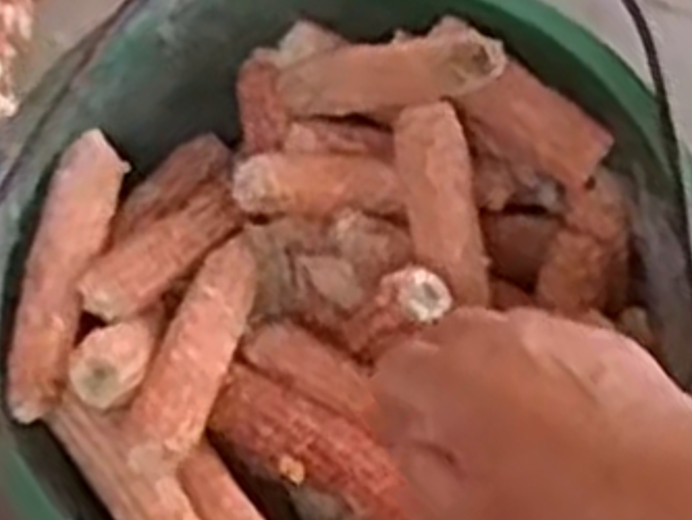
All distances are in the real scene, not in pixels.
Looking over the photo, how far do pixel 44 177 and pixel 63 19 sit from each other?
299 millimetres

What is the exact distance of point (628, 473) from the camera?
1.572 ft

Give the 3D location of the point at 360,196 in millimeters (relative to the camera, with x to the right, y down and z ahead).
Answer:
(6, -28, 712)

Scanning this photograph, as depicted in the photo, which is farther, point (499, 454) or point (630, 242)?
point (630, 242)

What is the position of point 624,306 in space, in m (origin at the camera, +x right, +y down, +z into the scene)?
(0.129, 0.022, 0.743)

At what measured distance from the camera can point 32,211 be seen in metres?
0.69

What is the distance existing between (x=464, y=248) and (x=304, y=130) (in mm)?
96

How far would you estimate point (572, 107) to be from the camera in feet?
2.32

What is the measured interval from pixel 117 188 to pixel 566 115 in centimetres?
20.1

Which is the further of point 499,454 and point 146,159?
point 146,159

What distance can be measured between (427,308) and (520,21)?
0.454 ft

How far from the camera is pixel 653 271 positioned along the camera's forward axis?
71.6 centimetres

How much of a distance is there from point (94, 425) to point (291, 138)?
0.16 m

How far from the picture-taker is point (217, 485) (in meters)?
0.66

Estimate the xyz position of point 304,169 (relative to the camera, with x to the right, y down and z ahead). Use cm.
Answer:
(-1.8, -4.0, 70.7)

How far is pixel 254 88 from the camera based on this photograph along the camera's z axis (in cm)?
75.4

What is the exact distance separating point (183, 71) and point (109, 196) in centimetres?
7.3

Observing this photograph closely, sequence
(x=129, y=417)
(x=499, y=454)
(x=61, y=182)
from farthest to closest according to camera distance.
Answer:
(x=61, y=182), (x=129, y=417), (x=499, y=454)

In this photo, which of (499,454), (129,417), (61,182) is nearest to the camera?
(499,454)

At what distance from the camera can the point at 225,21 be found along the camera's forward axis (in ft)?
2.40

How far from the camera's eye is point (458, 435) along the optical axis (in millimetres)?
524

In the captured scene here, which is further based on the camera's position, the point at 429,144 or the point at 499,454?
the point at 429,144

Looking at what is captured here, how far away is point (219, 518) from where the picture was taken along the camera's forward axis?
64.5 cm
